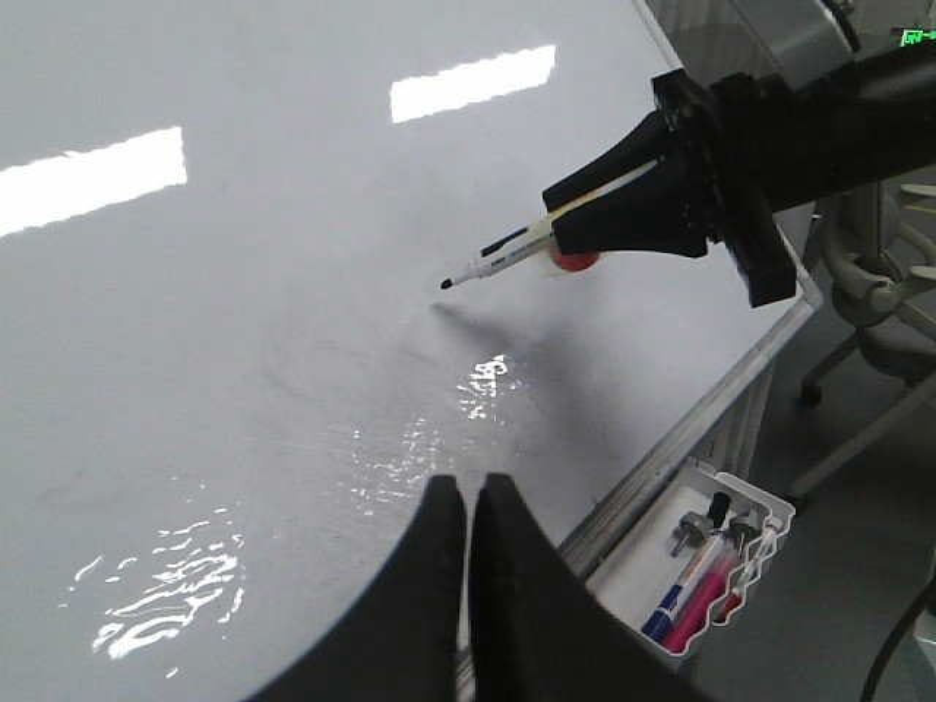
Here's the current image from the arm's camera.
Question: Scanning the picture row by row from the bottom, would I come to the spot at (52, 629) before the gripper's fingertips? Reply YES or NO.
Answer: YES

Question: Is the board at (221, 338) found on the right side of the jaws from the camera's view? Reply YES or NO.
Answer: NO

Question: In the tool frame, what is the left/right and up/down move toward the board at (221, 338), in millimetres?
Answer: left 107 mm, down 48 mm

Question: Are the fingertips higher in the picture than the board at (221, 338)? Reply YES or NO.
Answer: NO

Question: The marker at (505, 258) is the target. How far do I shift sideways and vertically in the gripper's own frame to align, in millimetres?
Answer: right 23 mm, down 29 mm

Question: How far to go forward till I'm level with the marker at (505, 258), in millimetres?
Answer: 267 mm

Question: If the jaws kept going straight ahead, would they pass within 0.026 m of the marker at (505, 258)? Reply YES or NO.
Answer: NO

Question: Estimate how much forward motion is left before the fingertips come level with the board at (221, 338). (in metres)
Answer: 0.204 m

